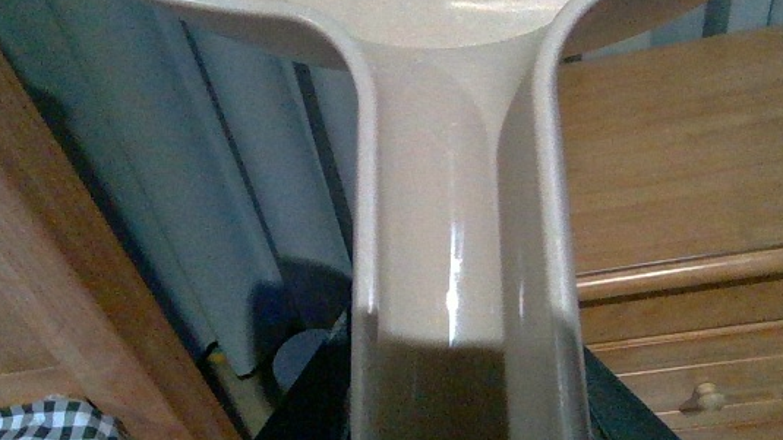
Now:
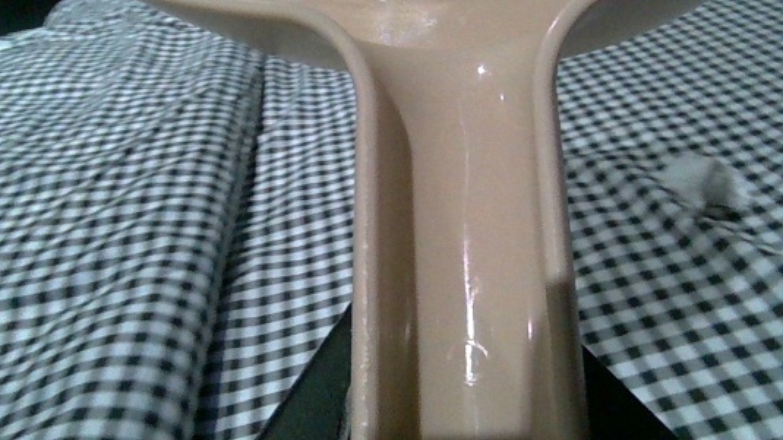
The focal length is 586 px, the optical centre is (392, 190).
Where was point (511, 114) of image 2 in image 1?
moved
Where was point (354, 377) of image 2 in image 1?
moved
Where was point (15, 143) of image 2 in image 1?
hidden
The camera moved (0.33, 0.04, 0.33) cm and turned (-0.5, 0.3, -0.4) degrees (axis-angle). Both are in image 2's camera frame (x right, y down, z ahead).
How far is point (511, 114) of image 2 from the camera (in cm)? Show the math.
Same point in image 1: it moved, so can't triangulate
Estimated depth: about 9.6 cm
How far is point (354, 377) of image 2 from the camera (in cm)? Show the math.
Same point in image 1: it moved, so can't triangulate
Estimated depth: about 7.2 cm
